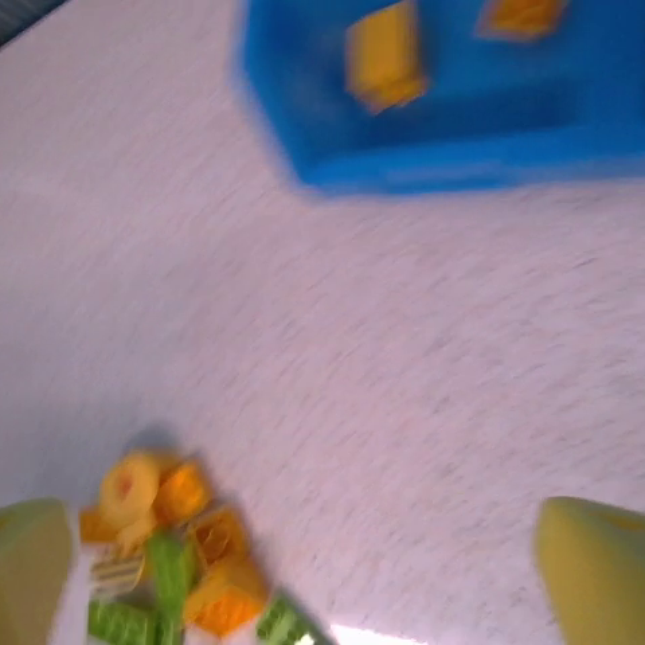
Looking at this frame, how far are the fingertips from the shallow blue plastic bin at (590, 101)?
19.8 cm
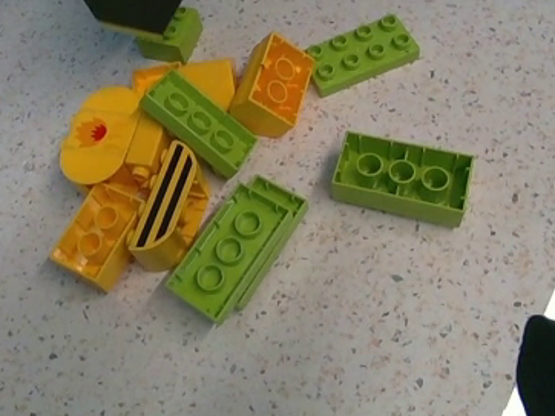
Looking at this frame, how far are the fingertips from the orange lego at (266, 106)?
23.3 cm
